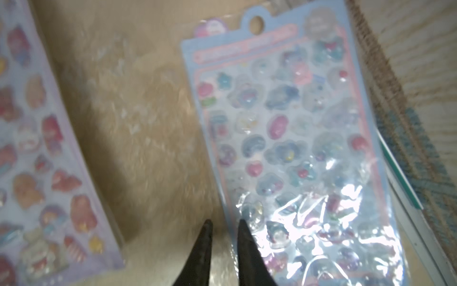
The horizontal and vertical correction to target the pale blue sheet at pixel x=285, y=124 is 34 millimetres to the right and 55 millimetres up.
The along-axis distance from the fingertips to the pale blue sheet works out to 26 millimetres.
